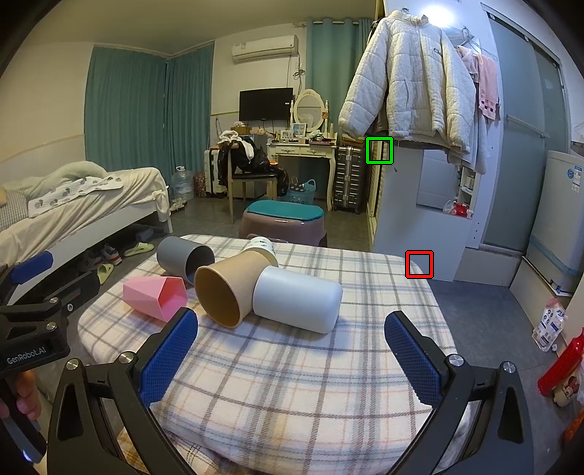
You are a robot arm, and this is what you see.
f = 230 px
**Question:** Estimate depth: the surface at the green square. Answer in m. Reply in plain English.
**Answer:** Around 1.776 m.

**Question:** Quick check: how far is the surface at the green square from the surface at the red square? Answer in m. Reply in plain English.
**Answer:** They're about 1.109 m apart.

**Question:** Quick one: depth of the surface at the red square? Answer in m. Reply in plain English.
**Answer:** I'd estimate 1.220 m.

